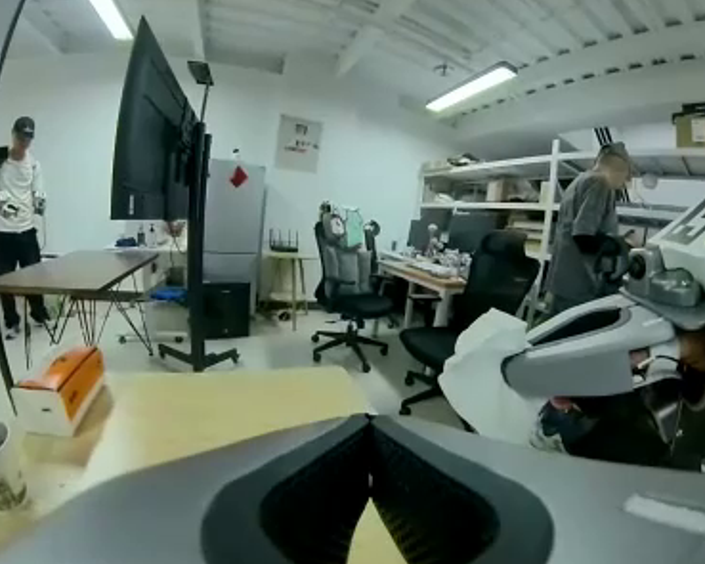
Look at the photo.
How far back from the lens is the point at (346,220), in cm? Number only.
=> 223
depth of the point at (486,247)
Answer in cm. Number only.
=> 177
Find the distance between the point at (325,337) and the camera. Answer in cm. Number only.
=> 257
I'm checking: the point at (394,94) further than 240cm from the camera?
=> yes
